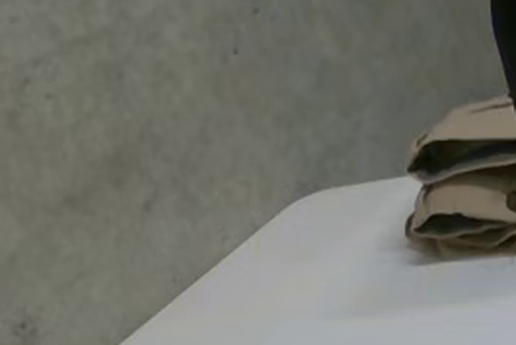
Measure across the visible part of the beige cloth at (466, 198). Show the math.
Physical size: about 11.5 cm
Edge pixels: (451, 112), (476, 252)
Size in pixels = sqrt((476 - 451)^2 + (252 - 112)^2) = 142 px
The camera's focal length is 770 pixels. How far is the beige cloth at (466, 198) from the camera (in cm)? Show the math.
Distance = focal length * physical size / size in pixels = 770 * 11.5 / 142 = 62.4 cm
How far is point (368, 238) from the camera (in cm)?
76.1
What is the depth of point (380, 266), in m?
0.684
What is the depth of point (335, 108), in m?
1.099
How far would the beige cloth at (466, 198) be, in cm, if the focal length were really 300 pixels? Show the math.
Distance = focal length * physical size / size in pixels = 300 * 11.5 / 142 = 24.3 cm
